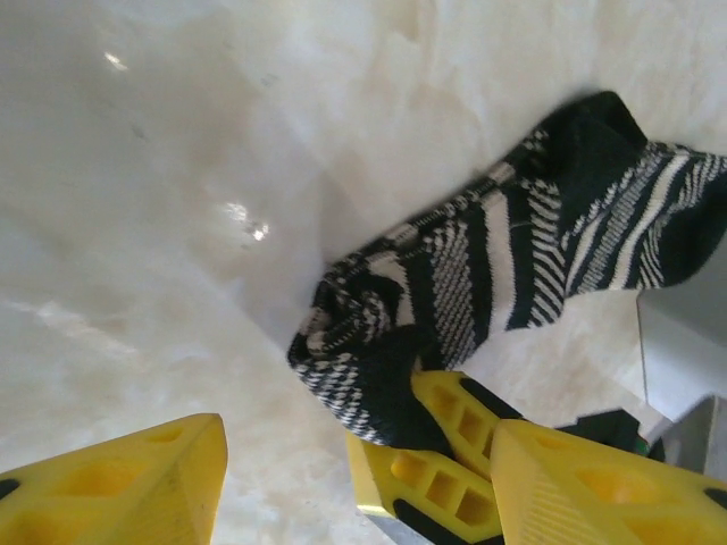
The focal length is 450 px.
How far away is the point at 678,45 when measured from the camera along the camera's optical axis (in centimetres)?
18.7

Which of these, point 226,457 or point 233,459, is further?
point 233,459

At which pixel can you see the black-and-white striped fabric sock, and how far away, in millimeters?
[501,261], 173 millimeters

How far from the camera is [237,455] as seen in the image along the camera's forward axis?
165mm

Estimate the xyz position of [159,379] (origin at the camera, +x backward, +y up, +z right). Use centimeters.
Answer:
(-12.8, -3.0, -5.7)

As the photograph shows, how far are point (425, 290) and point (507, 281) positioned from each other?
4.5cm

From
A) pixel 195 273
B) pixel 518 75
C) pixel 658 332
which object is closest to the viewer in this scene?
pixel 195 273

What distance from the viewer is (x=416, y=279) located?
15.1 centimetres

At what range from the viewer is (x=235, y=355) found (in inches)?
5.51

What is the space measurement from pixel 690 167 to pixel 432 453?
192 millimetres

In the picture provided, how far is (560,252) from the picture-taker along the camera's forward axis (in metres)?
0.189

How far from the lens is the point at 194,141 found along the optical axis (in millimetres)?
101

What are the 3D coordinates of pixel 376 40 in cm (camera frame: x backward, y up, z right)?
(-11.2, 6.0, 0.5)

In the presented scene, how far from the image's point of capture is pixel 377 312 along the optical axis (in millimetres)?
132

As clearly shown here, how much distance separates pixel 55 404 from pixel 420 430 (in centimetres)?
10.5

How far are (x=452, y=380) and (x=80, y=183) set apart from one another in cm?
13.3

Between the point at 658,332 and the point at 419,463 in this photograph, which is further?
the point at 658,332

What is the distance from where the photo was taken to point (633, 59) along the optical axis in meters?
0.175
